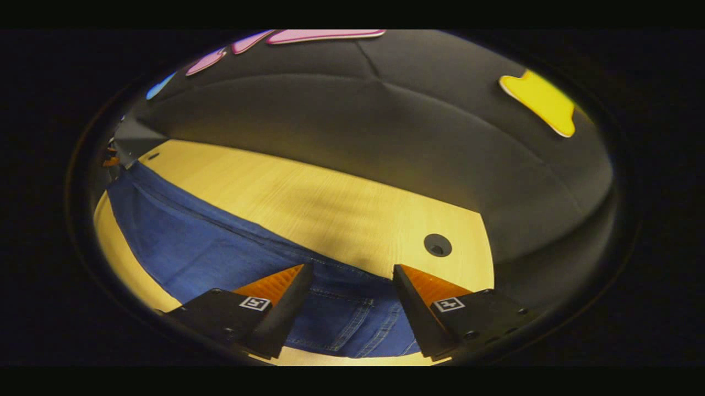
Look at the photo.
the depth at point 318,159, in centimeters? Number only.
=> 31.2
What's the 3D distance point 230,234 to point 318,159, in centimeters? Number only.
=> 21.0
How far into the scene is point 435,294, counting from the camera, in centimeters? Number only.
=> 8.9
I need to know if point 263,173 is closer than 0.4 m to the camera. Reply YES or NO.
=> YES
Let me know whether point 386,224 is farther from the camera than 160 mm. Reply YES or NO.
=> YES
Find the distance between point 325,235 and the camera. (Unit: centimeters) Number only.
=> 24.2
